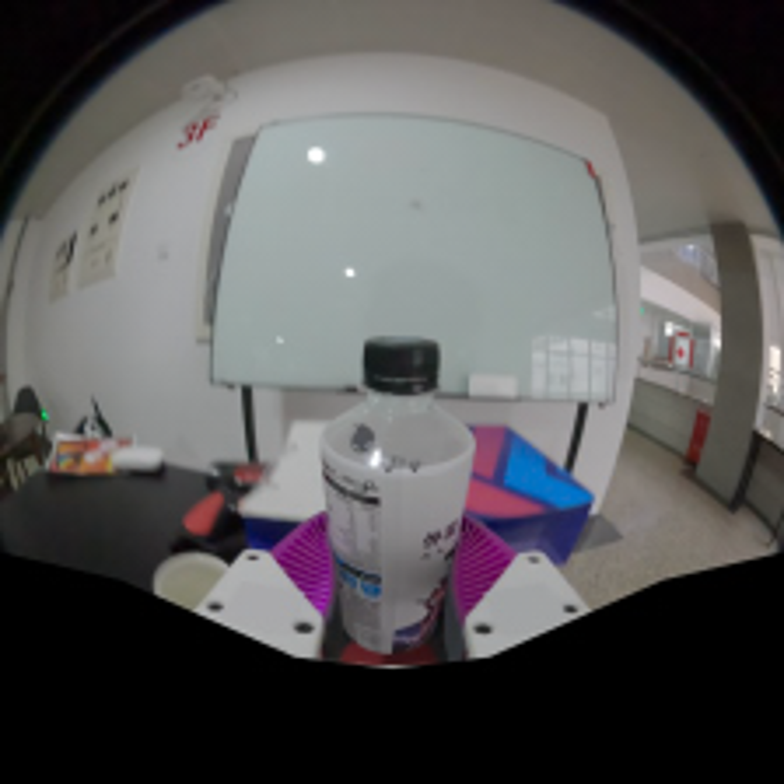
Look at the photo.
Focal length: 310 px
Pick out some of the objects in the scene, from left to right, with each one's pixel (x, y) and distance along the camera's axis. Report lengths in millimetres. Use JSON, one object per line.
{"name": "white cup", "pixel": [183, 582], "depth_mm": 179}
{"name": "red and black tool", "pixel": [211, 523], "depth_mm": 306}
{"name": "whiteboard", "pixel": [491, 246], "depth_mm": 733}
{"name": "blue and red box", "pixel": [519, 491], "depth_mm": 338}

